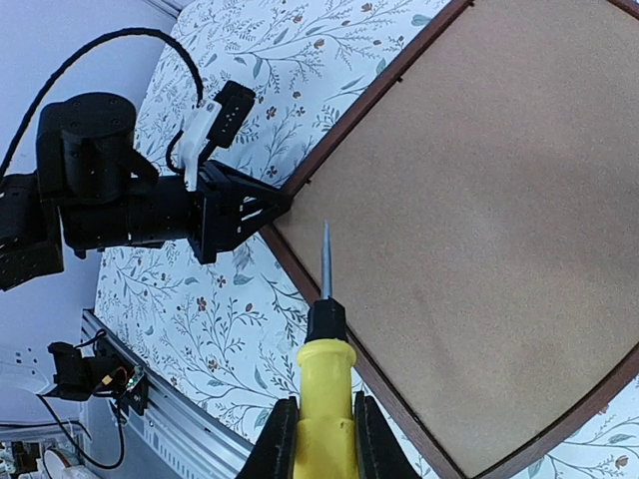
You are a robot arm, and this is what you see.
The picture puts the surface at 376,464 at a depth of 60 mm.
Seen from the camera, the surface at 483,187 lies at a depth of 246 mm.
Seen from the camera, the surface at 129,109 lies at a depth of 192 mm.
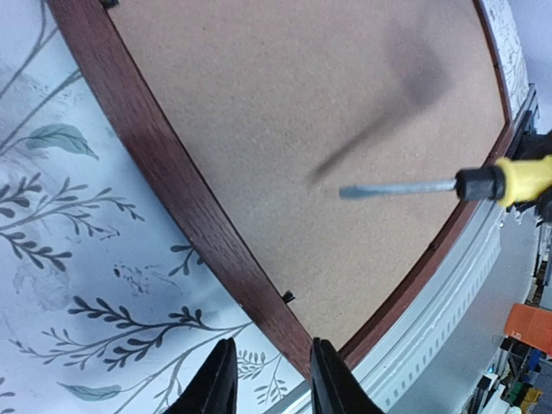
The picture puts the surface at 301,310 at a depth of 131 mm.
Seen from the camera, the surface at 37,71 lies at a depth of 71 mm.
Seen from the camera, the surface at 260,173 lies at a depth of 111 mm.
